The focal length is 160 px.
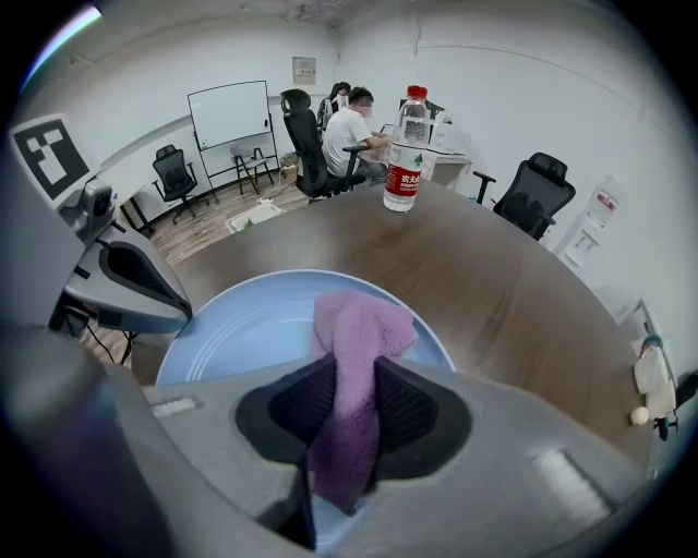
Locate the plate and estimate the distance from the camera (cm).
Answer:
(244, 320), 14.6 cm

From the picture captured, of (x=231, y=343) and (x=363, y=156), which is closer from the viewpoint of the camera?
(x=231, y=343)

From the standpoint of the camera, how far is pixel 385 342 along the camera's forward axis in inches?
4.27

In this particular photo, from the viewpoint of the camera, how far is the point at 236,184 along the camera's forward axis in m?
2.499

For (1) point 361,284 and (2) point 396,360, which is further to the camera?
(1) point 361,284

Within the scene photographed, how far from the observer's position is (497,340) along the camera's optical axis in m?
0.150

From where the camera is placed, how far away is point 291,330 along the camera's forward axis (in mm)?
151

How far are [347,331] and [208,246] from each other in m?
0.301

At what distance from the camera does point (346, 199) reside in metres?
0.352

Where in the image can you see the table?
(512,282)

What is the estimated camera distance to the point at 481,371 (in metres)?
0.131

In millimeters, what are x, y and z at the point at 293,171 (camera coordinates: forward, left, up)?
(2771, 1098, 2018)

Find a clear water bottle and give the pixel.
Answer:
(402, 154)

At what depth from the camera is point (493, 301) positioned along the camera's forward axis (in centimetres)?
18.6

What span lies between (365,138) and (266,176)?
260.6 centimetres

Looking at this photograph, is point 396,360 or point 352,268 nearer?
point 396,360

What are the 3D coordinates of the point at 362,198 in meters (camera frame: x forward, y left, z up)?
(0.358, -0.026, 0.178)

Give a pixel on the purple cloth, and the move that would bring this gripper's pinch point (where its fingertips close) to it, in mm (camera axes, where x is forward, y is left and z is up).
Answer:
(362, 328), offset (1, -15, 18)

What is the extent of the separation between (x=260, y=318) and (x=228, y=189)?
11.810 feet

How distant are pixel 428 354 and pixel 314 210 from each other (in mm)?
309

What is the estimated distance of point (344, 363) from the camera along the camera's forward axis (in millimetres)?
99
